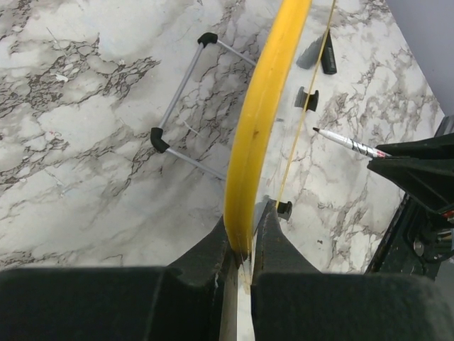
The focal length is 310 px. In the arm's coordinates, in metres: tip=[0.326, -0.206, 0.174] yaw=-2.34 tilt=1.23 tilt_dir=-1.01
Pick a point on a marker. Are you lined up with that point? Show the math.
Marker: at (362, 148)
Spot straight below the gripper: (154, 236)
Gap right in the picture ≈ 0.162 m
Gap up in the picture ≈ 0.083 m
Picture right, in the arm's axes = (cos(yaw), sin(yaw)) = (cos(-2.34), sin(-2.34)) = (-0.696, -0.718)
Picture up, in the arm's axes = (-sin(yaw), cos(yaw)) = (0.718, -0.696)
Move = gap right × picture right + gap up × picture up = 0.162 × (-0.696, -0.718) + 0.083 × (0.718, -0.696) = (-0.053, -0.174) m
Target = tip + move = (0.326, -0.206) + (-0.053, -0.174) = (0.273, -0.380) m
Distance to move = √((-0.053)² + (-0.174)²) = 0.182 m
Lined up (within 0.02 m)? 0.182 ≥ 0.02, so no
